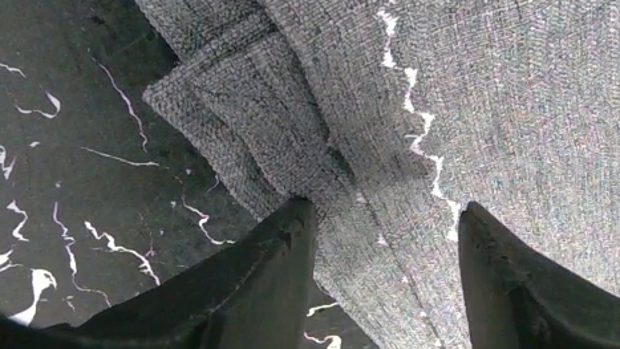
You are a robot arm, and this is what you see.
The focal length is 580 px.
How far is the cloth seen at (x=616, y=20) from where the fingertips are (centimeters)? 7.7 centimetres
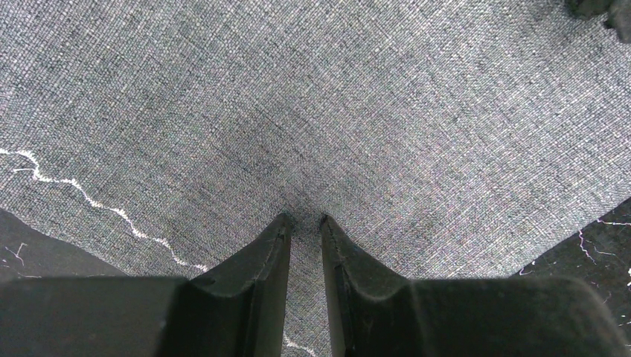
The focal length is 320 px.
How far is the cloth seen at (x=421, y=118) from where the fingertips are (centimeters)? 6.7 centimetres
